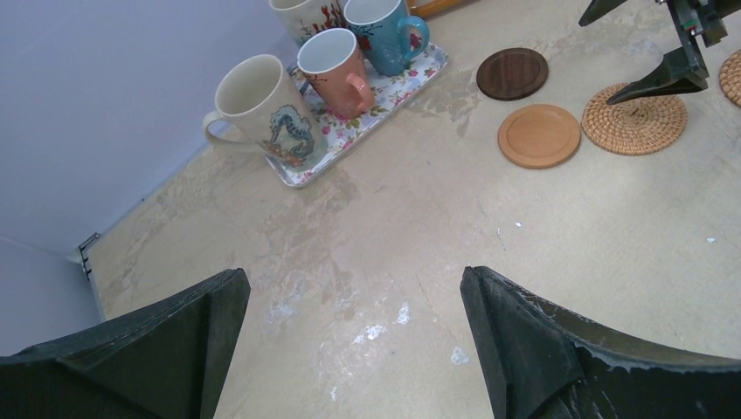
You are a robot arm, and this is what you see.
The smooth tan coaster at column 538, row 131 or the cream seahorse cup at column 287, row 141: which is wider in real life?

the cream seahorse cup

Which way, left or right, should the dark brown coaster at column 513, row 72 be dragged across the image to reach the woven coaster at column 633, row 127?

right

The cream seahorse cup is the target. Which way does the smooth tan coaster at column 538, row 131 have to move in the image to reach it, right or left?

left

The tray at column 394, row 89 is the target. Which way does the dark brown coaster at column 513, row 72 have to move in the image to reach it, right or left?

left

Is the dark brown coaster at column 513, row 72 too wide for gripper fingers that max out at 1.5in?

yes

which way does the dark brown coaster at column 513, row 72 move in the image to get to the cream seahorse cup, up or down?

down

